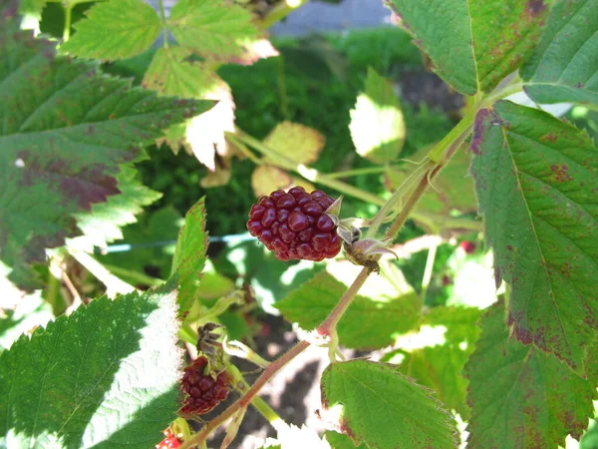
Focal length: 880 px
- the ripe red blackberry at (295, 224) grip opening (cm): 2
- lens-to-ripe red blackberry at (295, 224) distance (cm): 22
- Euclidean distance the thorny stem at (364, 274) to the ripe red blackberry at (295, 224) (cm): 2
